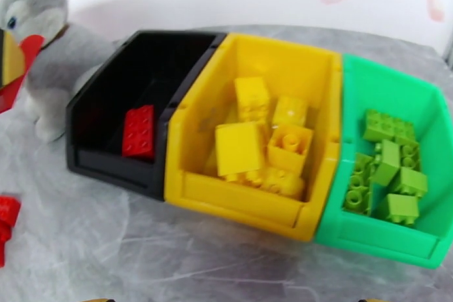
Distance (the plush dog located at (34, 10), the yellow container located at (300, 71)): 11.6 inches
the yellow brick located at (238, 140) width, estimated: 1.4 inches
